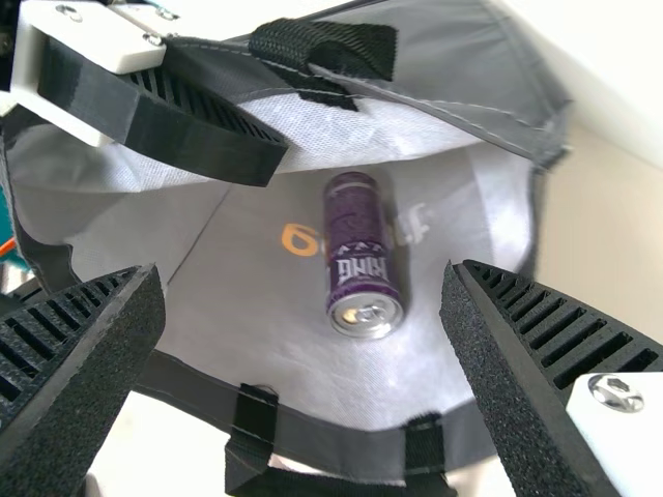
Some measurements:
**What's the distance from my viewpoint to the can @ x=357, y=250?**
Approximately 307 millimeters.

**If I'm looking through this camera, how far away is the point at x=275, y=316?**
Estimated at 322 millimeters.

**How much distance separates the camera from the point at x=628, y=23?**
That's 303 millimeters.

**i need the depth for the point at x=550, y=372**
The depth is 71 millimeters.

